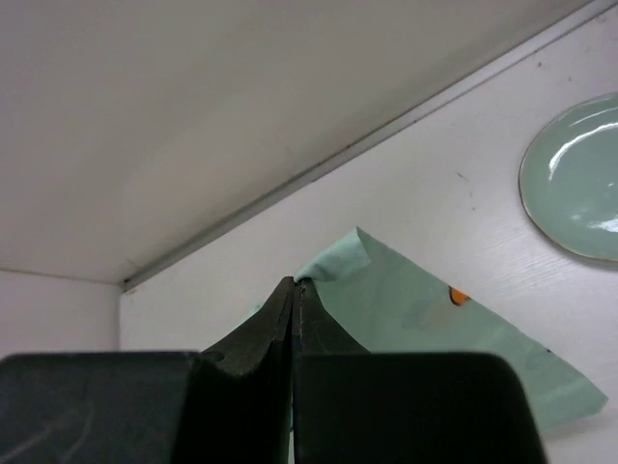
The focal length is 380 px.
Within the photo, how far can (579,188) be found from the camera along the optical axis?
1.450ft

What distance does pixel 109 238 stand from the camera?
29.88 inches

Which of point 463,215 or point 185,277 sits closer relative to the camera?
point 463,215

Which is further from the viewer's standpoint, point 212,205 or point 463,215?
point 212,205

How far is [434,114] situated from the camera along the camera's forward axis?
57.5 centimetres

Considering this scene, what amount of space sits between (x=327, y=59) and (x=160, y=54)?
0.206 metres

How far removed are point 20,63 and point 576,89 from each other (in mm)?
654

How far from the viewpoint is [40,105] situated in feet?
1.520

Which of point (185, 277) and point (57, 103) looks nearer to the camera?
point (57, 103)

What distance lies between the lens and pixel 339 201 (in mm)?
631

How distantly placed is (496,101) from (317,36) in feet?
0.868

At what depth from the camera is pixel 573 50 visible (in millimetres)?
487

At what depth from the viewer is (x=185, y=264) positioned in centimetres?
81.6

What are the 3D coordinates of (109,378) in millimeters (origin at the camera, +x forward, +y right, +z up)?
(33, -17, -12)

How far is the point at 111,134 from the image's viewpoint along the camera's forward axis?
1.733 ft

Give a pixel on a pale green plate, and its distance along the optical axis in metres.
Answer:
(575, 178), 0.447 metres

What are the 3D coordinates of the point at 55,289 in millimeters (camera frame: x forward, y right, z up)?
(848, -574, -123)

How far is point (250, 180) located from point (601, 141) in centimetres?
51.3

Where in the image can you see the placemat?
[425,320]
